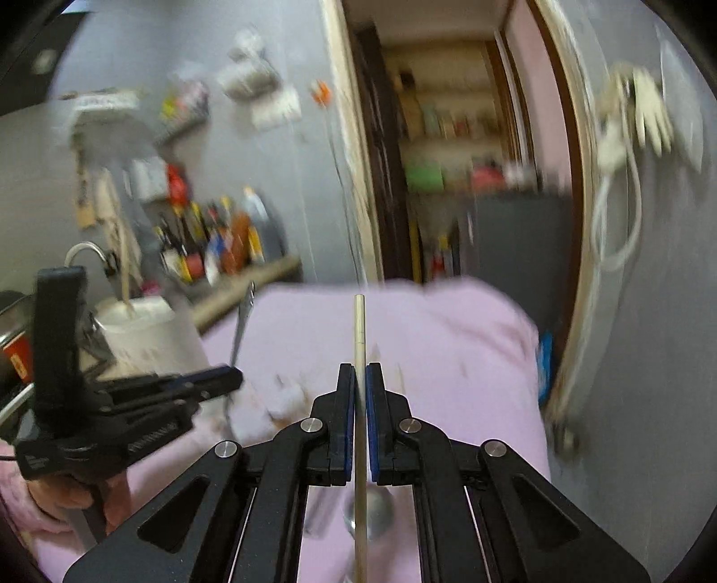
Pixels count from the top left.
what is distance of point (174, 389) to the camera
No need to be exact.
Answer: approximately 16 cm
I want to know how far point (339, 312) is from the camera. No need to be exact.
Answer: approximately 45 cm
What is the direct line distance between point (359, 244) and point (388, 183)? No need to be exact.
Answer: approximately 75 cm
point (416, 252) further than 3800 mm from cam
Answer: nope
